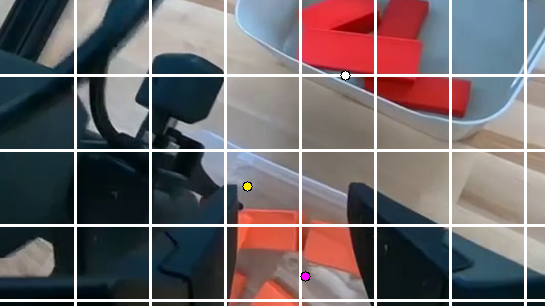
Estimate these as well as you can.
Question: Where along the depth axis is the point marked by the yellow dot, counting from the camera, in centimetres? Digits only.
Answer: 33.8

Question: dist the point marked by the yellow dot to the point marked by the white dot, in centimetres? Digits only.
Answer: 13.3

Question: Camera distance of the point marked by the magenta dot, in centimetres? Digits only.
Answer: 30.4

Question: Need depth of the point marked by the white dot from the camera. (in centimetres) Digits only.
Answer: 32.9

